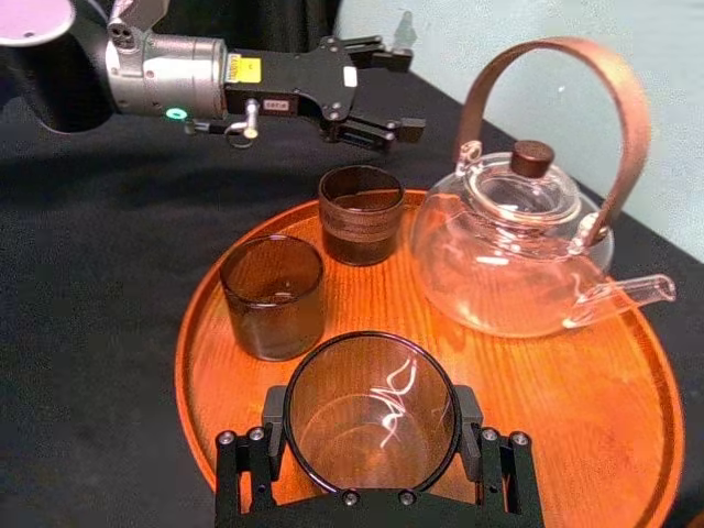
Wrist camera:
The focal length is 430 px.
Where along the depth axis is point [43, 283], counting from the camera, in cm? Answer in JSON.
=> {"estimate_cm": 35.0}
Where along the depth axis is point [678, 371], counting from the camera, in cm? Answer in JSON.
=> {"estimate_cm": 29.9}
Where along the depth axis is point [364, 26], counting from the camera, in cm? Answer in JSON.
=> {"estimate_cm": 86.9}
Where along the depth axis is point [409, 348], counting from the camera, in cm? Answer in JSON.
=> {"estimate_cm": 18.7}
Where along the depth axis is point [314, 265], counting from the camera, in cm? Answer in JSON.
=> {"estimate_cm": 29.8}
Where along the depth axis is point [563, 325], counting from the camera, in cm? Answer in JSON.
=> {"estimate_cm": 29.4}
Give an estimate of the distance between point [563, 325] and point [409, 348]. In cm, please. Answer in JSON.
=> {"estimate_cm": 15.9}
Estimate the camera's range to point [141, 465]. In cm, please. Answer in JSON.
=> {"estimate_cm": 24.5}
